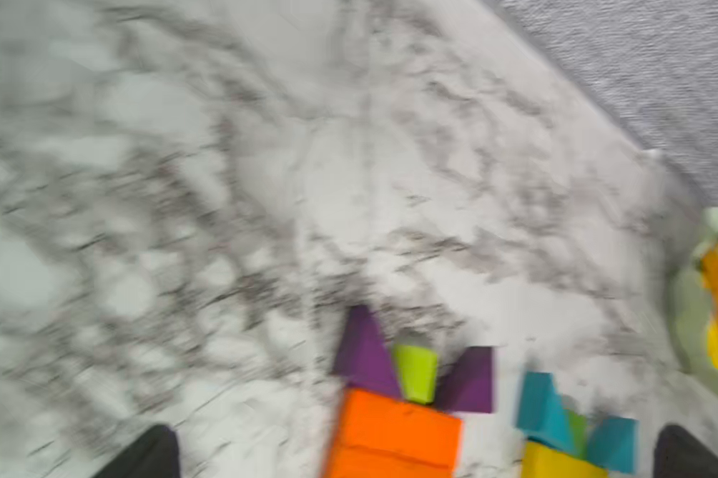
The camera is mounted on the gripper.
What forward advance puts the fingertips level with the purple triangle at 360,359 (centimetres)? Round it.
14

Left or right: which way must the jaws travel to line up with the purple triangle at 360,359?
left

What distance along the pointing axis separates the jaws from the green stub at 417,362 (centimetres)? Round it.
16

